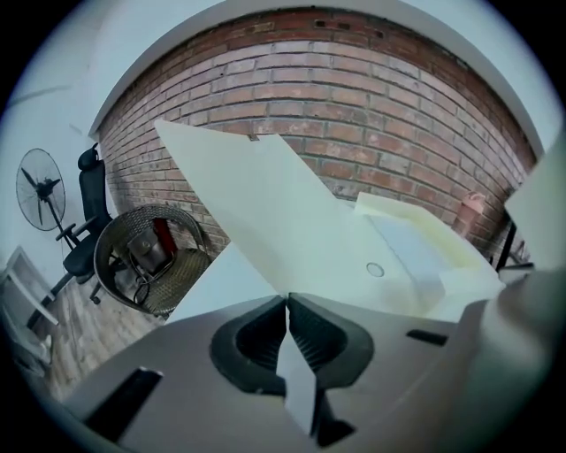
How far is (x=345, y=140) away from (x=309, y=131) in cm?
11.2

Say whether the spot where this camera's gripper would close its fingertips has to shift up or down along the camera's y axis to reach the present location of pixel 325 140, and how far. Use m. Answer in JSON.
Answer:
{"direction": "up", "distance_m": 0.321}

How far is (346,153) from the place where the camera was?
36.2cm

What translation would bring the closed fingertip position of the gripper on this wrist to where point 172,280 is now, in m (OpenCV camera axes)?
(-0.523, 0.196, 0.372)

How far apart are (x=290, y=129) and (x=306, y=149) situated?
0.270ft

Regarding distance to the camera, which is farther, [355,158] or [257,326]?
[355,158]

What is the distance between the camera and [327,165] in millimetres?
395

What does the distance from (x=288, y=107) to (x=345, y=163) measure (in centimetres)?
24.9

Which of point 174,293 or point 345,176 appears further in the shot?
point 174,293

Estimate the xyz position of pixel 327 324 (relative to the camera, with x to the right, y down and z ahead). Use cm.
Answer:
(2.4, 5.4, 6.2)

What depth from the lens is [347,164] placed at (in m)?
0.378

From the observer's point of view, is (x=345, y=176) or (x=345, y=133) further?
(x=345, y=176)

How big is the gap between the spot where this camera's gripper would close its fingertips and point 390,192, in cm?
48.2

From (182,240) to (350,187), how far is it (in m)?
0.967

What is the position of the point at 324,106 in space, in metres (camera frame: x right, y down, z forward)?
(0.118, -0.358, 0.306)

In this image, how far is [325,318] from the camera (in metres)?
0.064

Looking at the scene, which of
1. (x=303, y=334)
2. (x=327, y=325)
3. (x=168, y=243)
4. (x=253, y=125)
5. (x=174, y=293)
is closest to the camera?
(x=327, y=325)

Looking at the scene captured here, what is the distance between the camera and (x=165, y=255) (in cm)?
55.3

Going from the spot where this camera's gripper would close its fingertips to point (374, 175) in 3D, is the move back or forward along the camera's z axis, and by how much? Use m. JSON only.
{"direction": "forward", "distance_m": 0.261}

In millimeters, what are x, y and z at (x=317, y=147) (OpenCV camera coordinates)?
(104, -249, 373)

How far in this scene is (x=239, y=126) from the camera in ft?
1.255

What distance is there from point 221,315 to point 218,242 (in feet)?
2.311

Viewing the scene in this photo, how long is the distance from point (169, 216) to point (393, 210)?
3.381ft

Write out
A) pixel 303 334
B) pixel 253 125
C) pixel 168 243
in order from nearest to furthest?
pixel 303 334, pixel 253 125, pixel 168 243

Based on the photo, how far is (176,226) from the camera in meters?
0.691

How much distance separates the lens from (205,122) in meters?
0.389

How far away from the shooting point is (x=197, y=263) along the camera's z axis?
57.8cm
